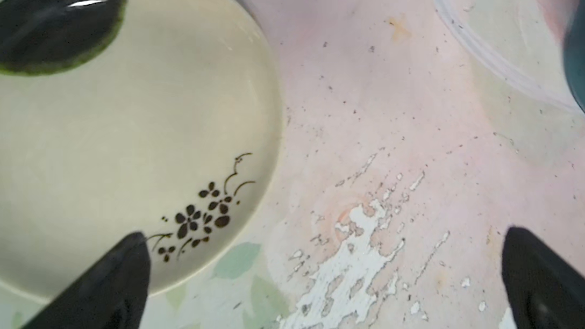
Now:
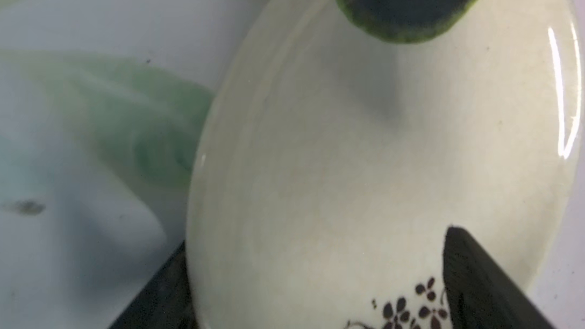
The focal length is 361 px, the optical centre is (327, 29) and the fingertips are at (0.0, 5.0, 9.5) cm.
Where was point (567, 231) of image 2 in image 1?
[389, 89]
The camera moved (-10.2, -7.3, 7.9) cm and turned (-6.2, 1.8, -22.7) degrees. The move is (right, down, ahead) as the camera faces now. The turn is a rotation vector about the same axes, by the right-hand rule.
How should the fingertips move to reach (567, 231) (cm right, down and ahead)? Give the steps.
In image 1: (389, 89)
Lens distortion: small
Without the rotation = (389, 89) rotated by (6.2, -1.8, 22.7) degrees = (357, 67)
Disparity in x = 357 − 567 = -210 px
Pixels from centre = 357 − 327 = 30 px
Depth = (focal length × move right − pixels from centre × move ahead) / disparity = (361 × (-10.2) − 30 × 7.9) / (-210) = (-3682.2 − 237) / (-210) = -3919.2 / (-210) = 18.7 cm
Right of the camera ≈ 12.5 cm
Down from the camera ≈ 9.8 cm
Offset = (right, down, depth) − fingertips = (12.5, 9.8, 18.7) − (0.0, 5.0, 9.5) = (12.5, 4.8, 9.2) cm
If I closed now, would that point be between the fingertips? no
